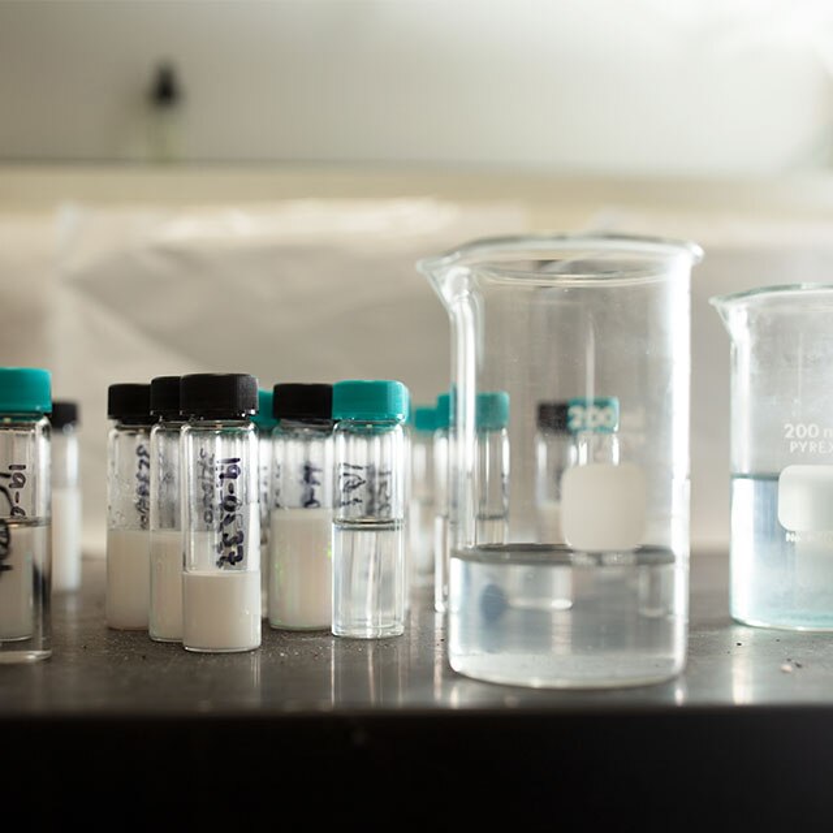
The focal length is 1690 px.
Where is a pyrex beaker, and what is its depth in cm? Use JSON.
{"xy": [570, 458], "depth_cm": 40.3}
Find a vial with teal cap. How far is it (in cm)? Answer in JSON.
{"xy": [368, 508], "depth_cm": 47.7}
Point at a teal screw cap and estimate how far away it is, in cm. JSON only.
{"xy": [370, 400], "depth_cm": 46.1}
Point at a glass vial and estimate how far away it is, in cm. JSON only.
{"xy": [219, 514], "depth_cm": 44.6}
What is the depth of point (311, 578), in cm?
47.9
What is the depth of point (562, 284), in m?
0.412
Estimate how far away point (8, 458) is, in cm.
43.4
